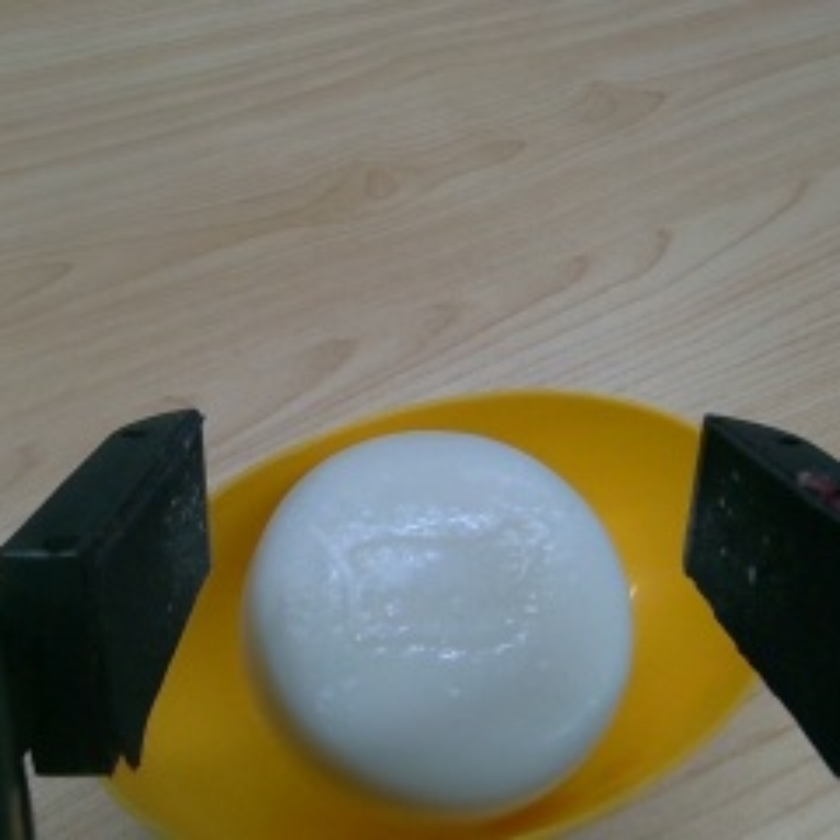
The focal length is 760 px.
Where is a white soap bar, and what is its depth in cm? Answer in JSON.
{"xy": [439, 600], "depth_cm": 12.0}
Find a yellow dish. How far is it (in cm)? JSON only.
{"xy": [229, 782], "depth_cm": 12.7}
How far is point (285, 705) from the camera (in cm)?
11.4
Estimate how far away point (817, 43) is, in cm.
32.2
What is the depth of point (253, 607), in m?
0.121
